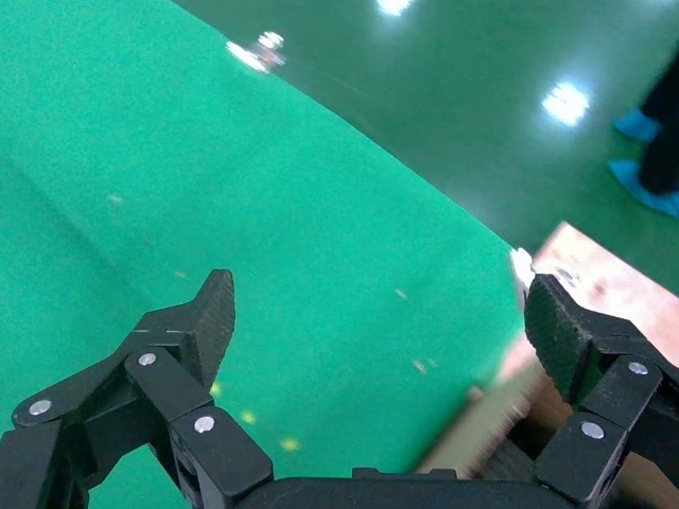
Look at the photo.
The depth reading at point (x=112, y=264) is 56 cm.
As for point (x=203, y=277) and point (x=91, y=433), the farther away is point (x=203, y=277).
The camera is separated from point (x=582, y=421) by 8 cm.
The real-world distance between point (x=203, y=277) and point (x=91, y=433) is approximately 45 cm.
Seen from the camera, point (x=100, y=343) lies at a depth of 52 cm.
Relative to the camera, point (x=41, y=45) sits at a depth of 70 cm.
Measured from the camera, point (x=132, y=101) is 65 cm away.
